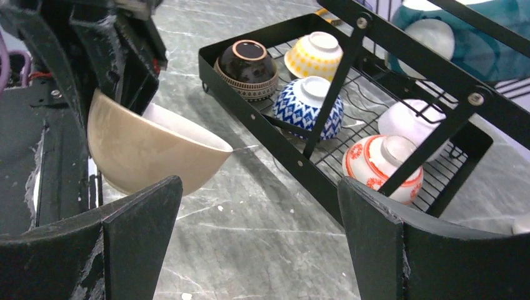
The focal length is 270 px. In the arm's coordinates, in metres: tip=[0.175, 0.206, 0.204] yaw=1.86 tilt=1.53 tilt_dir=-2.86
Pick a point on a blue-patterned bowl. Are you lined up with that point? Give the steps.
Blue-patterned bowl: at (302, 95)
Going straight down, the gripper lands at: (237, 273)
Gap right in the image ≈ 0.074 m
Gap up in the image ≈ 0.228 m
Image right, in the arm's axes = (cos(yaw), sin(yaw)) = (cos(1.86), sin(1.86)) = (-0.285, 0.958)
Image up, in the arm's axes = (-sin(yaw), cos(yaw)) = (-0.958, -0.285)
Move = gap right × image right + gap up × image up = 0.074 × (-0.285, 0.958) + 0.228 × (-0.958, -0.285) = (-0.240, 0.006) m
Goal = tip + move = (0.175, 0.206) + (-0.240, 0.006) = (-0.065, 0.212) m
Length of the move = √((-0.240)² + 0.006²) = 0.240 m
Lined up (within 0.02 m)? 0.240 ≥ 0.02, so no
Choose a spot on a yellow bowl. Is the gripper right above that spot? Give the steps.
Yellow bowl: at (312, 59)
Going straight down, the gripper lands at: (237, 273)
Gap right in the image ≈ 0.103 m
Gap up in the image ≈ 0.342 m
Image right, in the arm's axes = (cos(yaw), sin(yaw)) = (cos(1.86), sin(1.86)) = (-0.285, 0.958)
Image up, in the arm's axes = (-sin(yaw), cos(yaw)) = (-0.958, -0.285)
Move = gap right × image right + gap up × image up = 0.103 × (-0.285, 0.958) + 0.342 × (-0.958, -0.285) = (-0.357, 0.001) m
Goal = tip + move = (0.175, 0.206) + (-0.357, 0.001) = (-0.182, 0.207) m
Length of the move = √((-0.357)² + 0.001²) = 0.357 m
Lined up (within 0.02 m)? 0.357 ≥ 0.02, so no
